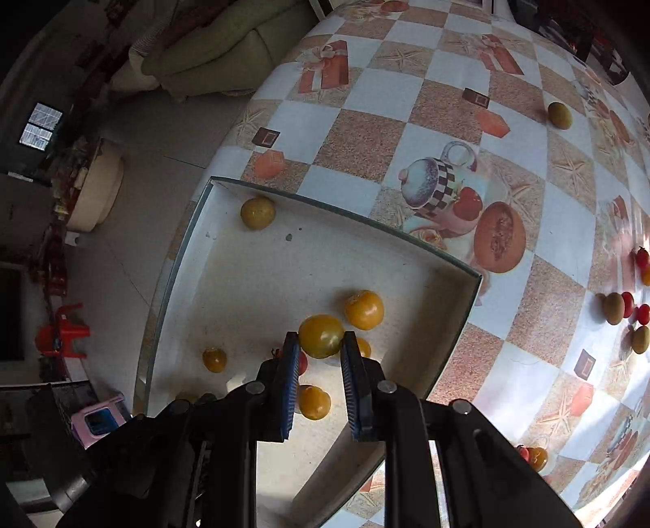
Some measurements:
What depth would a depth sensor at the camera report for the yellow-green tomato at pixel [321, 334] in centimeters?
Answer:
11 cm
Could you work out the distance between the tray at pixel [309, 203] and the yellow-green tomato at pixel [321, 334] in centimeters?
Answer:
9 cm
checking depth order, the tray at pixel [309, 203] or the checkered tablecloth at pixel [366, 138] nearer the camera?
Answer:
The tray
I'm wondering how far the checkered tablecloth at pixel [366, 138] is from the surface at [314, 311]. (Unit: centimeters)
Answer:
14 cm
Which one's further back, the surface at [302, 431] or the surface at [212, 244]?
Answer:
The surface at [212, 244]
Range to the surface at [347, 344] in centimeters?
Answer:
10 cm
